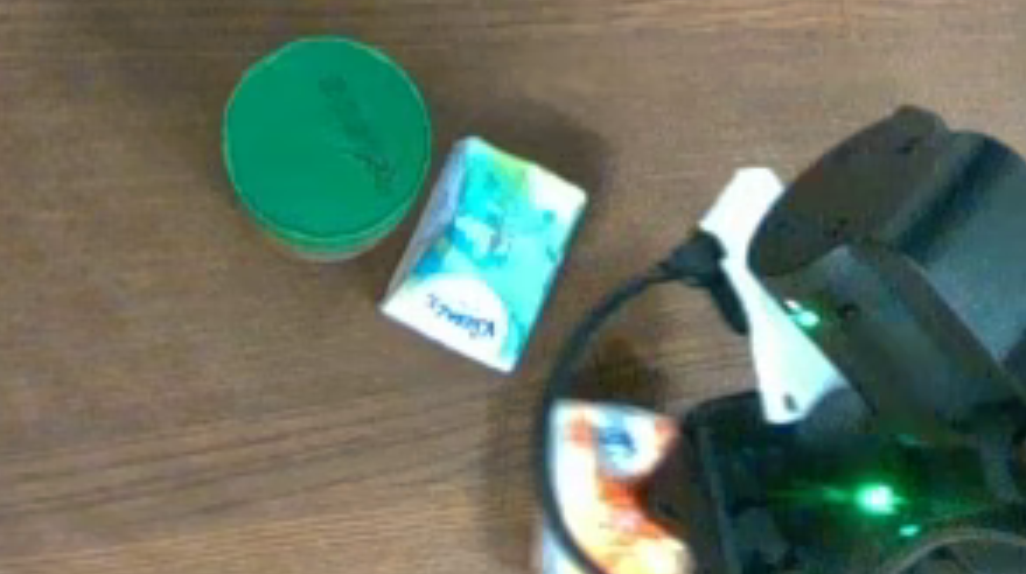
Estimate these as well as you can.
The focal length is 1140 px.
Q1. Should I advise someone starting from the green lid to search to the right in the image for the teal packet located at 498,218?
[A] yes
[B] no
A1. A

Q2. If the teal packet located at 498,218 were pushed sideways until it fit snugly against the green lid, which way would it travel in the photo, left or right?
[A] left
[B] right
A2. A

